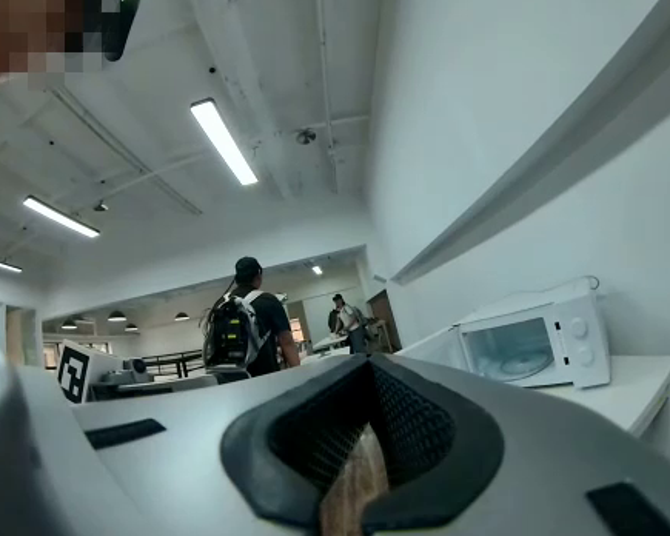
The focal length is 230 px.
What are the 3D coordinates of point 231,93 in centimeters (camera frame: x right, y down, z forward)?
(-103.0, -158.2, 178.9)

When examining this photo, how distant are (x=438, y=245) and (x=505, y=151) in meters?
1.13

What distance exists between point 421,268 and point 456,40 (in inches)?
78.92

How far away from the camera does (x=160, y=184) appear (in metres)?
2.92

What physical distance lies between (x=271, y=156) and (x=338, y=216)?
139.7cm

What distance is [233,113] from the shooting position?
6.991ft

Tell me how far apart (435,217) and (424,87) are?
0.80 metres

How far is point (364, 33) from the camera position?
1.26 m

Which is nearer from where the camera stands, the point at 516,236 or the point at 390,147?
the point at 516,236

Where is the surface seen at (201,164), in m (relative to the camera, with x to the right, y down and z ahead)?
(-1.812, -1.311, 2.767)

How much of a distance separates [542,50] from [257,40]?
2.00 metres

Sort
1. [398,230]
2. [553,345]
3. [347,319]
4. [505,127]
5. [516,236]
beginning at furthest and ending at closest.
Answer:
[347,319] > [398,230] > [516,236] > [505,127] > [553,345]

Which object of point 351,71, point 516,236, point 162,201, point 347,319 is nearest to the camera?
point 516,236

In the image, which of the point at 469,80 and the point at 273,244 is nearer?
the point at 469,80

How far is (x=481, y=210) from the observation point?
105.8 centimetres

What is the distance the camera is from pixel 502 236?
972mm

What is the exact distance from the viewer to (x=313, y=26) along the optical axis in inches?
50.62

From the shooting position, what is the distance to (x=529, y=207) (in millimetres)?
747

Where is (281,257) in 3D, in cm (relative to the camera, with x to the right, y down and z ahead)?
(-84.0, -14.8, 365.1)

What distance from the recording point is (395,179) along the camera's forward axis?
6.431 ft

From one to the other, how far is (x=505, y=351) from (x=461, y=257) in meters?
0.83

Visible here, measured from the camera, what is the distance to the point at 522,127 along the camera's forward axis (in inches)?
20.10

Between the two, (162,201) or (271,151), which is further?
(162,201)
